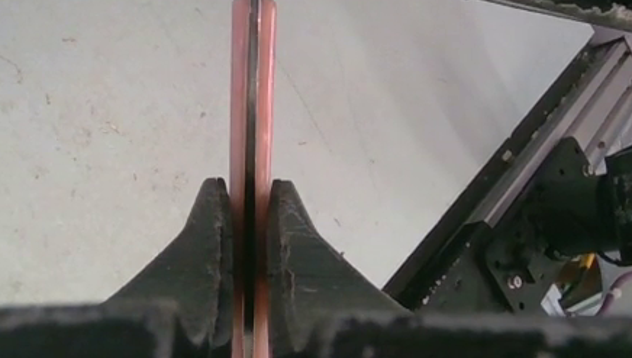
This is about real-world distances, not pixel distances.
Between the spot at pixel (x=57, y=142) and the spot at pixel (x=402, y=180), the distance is 25.6 centimetres.
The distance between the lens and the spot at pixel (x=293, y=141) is 41.8 centimetres.
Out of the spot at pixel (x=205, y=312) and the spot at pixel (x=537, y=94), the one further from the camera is the spot at pixel (x=537, y=94).
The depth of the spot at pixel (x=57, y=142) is 31.8 centimetres.
